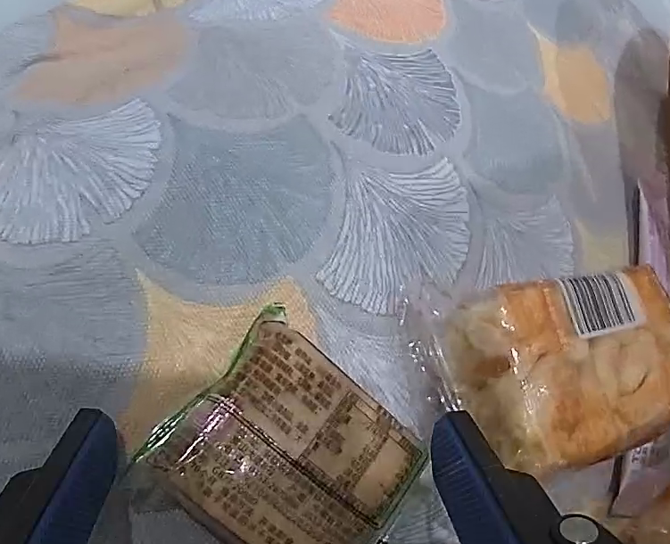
Input: Work out how far point column 160, row 251 is from the camera's viewpoint.
Output: Maybe 13cm.
Input: What depth does the camera see point column 163, row 16 at?
Output: It's about 16cm away.
Input: Give an estimate of the distance between point column 245, row 246 and point column 160, row 251.
Output: Just about 2cm.
Input: Find out if point column 567, row 301 is farther than 30cm from the camera
True or false?
Output: false
Input: Verify: point column 561, row 29 has smaller depth from the camera than point column 245, row 246. True or false?
Output: false
Input: How far away from the viewer does point column 555, row 365 sit?
Output: Maybe 12cm.
Input: please estimate depth for point column 64, row 160
Output: About 13cm from the camera.
Input: How far is it from point column 561, row 29 over to point column 64, row 160?
Output: 22cm
